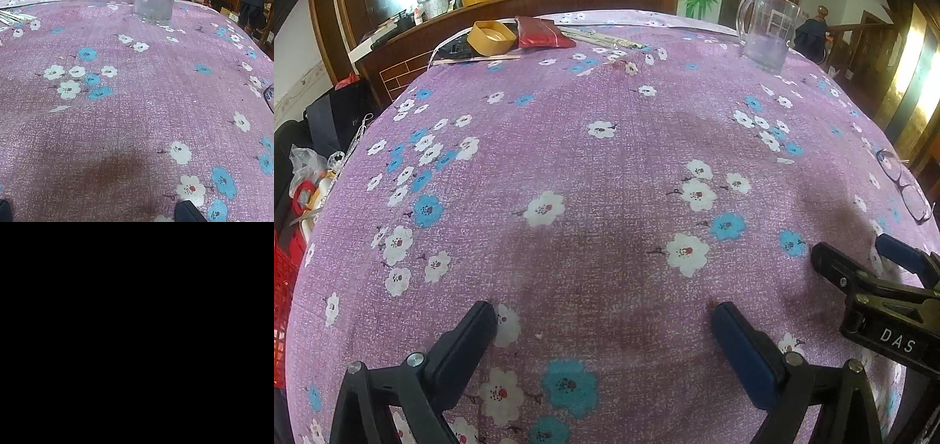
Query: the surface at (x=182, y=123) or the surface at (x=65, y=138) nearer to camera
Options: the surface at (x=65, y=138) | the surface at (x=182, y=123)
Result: the surface at (x=65, y=138)
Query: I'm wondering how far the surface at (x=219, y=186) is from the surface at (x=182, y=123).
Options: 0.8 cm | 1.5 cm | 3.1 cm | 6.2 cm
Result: 6.2 cm
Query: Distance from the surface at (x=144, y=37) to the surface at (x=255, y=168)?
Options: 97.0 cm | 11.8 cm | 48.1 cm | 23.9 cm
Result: 23.9 cm
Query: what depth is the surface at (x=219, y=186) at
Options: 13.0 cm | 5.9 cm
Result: 13.0 cm
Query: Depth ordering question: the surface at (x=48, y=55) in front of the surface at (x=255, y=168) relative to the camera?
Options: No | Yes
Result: No
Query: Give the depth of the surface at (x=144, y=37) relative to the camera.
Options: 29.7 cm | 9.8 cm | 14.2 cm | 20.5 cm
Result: 29.7 cm
